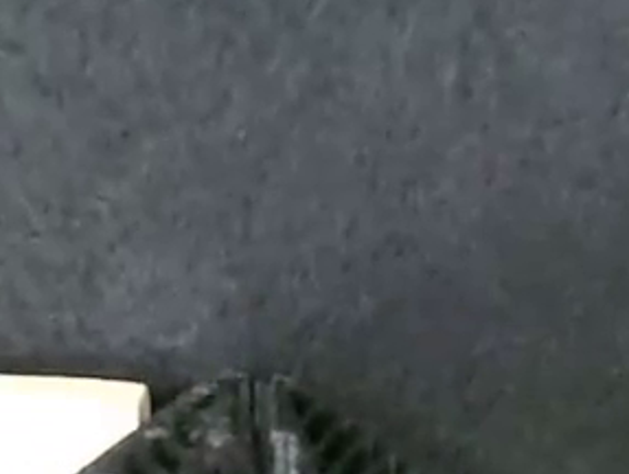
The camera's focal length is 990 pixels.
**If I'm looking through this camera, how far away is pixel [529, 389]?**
Around 0.122 meters.

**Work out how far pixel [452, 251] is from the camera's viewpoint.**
The camera is 0.119 meters from pixel [452, 251].

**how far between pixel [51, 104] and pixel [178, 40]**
approx 0.016 meters

